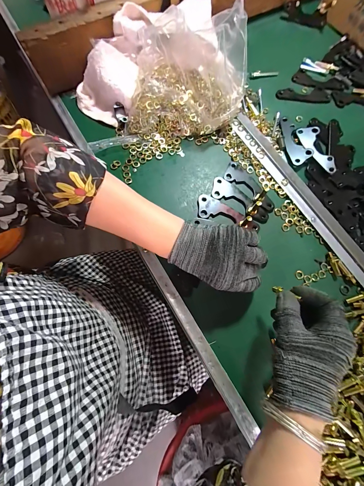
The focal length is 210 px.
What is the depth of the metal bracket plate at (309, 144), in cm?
39.0
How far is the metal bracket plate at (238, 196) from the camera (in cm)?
36.5
